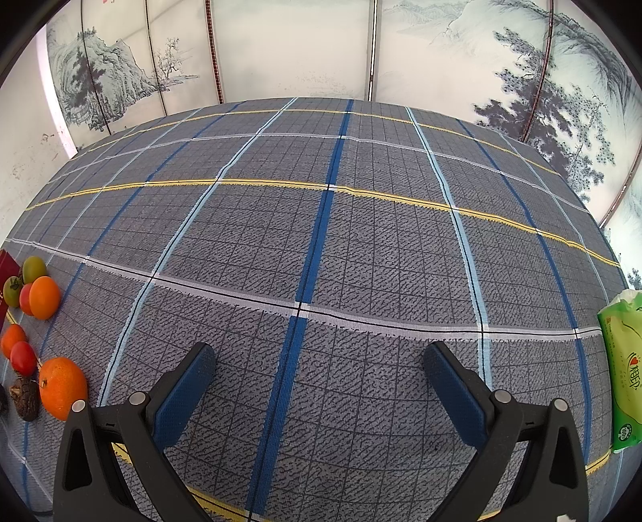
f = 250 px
Give me the depth of the surface at x=440, y=153. Use cm.
=> about 24.6 cm
I'd like to know which is nearer the camera: the surface at x=392, y=447 or the surface at x=519, y=295.
=> the surface at x=392, y=447
Given the surface at x=243, y=109 and the surface at x=496, y=337, return the one farther from the camera.
=> the surface at x=243, y=109
Depth reading at the surface at x=425, y=306? Use cm.
=> about 12.9 cm
I want to know how far the surface at x=439, y=289 is from the camera. Use cm.
=> about 13.5 cm
Taking depth into account, what's the distance between the surface at x=243, y=109 and the surface at x=439, y=289? Use cm.
=> about 41.5 cm
Next, the distance between the surface at x=519, y=295 and the surface at x=392, y=447. Use cm.
=> about 13.2 cm
